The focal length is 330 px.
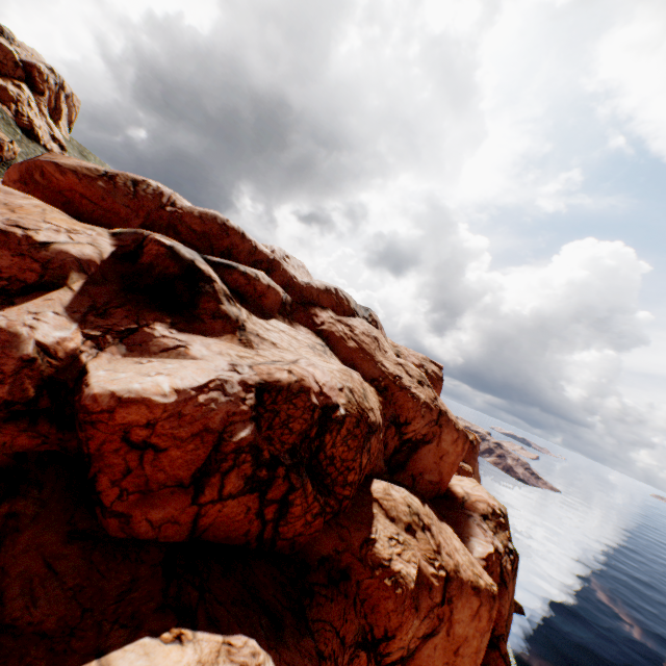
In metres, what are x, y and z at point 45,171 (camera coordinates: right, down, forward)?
(-20.74, -11.66, 24.00)

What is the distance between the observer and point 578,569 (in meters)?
69.4

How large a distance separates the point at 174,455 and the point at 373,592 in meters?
12.6

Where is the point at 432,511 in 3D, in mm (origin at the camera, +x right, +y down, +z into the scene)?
(7848, 14093, 26297)

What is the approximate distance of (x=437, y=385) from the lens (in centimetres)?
4422

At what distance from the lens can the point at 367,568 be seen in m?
17.9

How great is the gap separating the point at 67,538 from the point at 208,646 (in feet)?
21.0

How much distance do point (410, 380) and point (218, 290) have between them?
20789 millimetres

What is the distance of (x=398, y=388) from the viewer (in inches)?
1223

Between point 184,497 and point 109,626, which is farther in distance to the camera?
point 184,497

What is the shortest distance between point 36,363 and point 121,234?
12210mm

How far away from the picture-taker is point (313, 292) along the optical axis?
32906 millimetres

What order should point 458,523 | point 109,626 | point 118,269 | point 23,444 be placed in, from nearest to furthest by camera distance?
1. point 109,626
2. point 23,444
3. point 118,269
4. point 458,523

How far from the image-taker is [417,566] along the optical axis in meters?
19.8

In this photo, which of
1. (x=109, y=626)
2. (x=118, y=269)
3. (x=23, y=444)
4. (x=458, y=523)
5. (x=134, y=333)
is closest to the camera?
(x=109, y=626)

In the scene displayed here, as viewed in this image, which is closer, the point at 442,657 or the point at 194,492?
the point at 194,492

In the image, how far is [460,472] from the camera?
50875 mm

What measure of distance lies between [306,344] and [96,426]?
49.7 feet

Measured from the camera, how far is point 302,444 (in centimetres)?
1691

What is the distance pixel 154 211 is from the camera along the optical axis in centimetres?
2656

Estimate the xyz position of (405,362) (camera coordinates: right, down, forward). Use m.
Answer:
(8.00, 3.28, 36.84)

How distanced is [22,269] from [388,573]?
24681 millimetres
